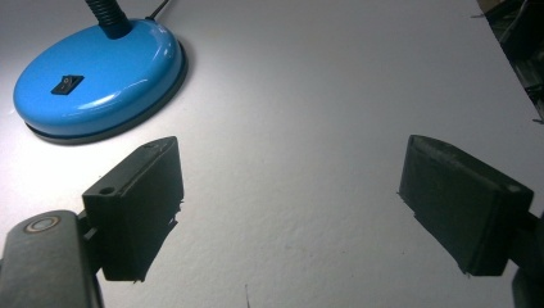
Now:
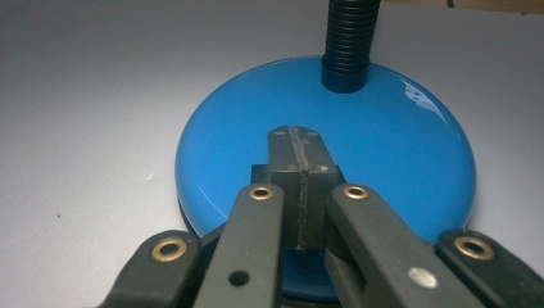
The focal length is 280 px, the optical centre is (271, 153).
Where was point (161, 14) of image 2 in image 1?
[29, 18]
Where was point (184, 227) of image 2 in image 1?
[30, 128]
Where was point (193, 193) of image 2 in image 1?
[19, 102]
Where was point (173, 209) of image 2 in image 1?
[25, 123]
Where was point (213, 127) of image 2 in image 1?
[35, 71]
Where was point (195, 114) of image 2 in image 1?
[27, 67]
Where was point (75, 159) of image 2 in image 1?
out of view
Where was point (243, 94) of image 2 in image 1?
[57, 51]
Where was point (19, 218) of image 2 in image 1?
out of view
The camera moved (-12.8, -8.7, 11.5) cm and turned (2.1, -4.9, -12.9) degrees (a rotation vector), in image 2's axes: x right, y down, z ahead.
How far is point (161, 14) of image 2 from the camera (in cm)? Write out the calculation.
In image 1: (29, 18)
Lens distortion: small
Without the rotation = (29, 18) rotated by (-2.1, 4.9, 12.9) degrees = (103, -6)
Disparity in x = 103 - 161 = -58 px
Pixels from centre = 103 - 271 = -168 px
Depth = (focal length * move right - pixels from centre * move ahead) / disparity = (280 * (-12.8) - (-168) * 11.5) / (-58) = (-3584 - (-1932)) / (-58) = -1652 / (-58) = 28.5 cm
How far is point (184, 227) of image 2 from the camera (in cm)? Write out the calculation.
In image 1: (30, 128)
Lens distortion: small
Without the rotation = (30, 128) rotated by (-2.1, 4.9, 12.9) degrees = (79, 93)
Disparity in y = 93 - 227 = -134 px
Pixels from centre = 93 - 153 = -60 px
Depth = (focal length * move down - pixels from centre * move ahead) / disparity = (280 * (-8.7) - (-60) * 11.5) / (-134) = (-2436 - (-690)) / (-134) = -1746 / (-134) = 13.0 cm
